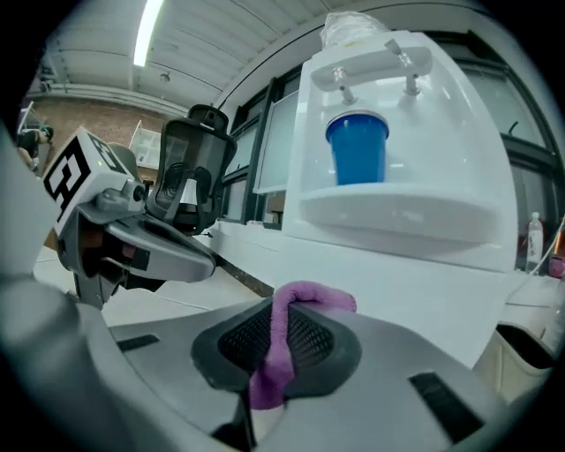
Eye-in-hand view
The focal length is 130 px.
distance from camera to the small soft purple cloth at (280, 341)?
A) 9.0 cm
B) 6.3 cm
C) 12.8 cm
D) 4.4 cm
A)
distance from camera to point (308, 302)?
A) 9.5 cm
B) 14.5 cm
A)
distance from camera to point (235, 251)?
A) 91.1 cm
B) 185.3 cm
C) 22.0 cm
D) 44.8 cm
A)
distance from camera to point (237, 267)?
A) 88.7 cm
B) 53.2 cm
A)
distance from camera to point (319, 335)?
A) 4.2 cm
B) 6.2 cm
B)
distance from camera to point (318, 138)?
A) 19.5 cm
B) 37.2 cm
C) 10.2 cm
A)
